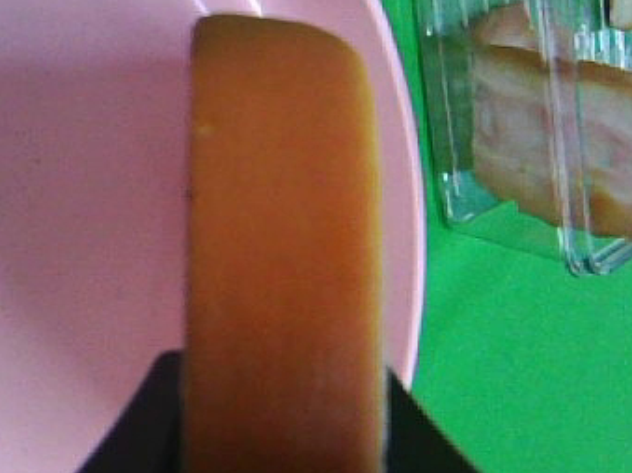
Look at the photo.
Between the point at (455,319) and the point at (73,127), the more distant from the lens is the point at (455,319).
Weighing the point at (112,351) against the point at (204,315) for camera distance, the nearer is the point at (204,315).
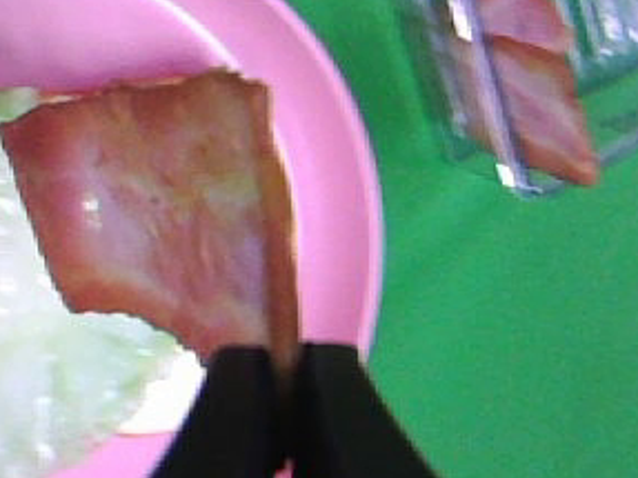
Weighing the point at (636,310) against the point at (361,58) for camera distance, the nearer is the point at (361,58).
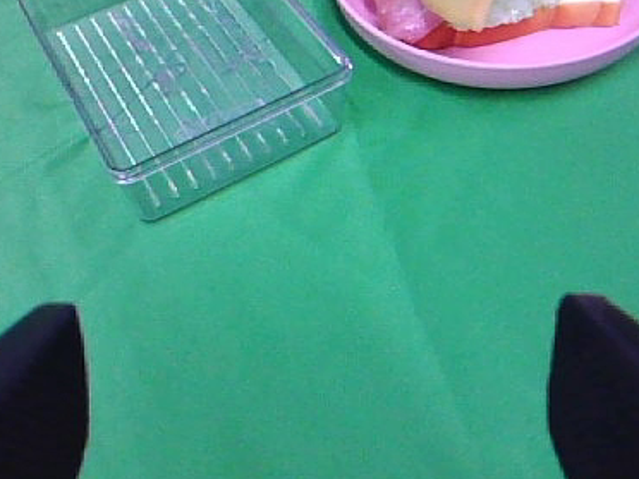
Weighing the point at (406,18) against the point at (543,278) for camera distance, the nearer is the point at (543,278).
